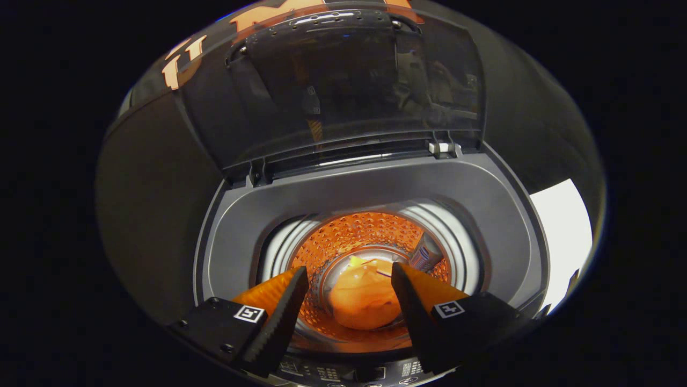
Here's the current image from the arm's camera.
**Give the range difference of pixel [233, 274] relative to pixel [265, 320]. I need it in inches.**
4.1 inches

**Pick the farther one: the top-loading washing machine at [483, 215] or pixel [437, 313].**
the top-loading washing machine at [483, 215]

**Does pixel [477, 224] sit beyond the 10 inches mark from the camera?**
no

**what is distance of pixel [342, 173] to the camera
I need it in inches.**
7.5 inches

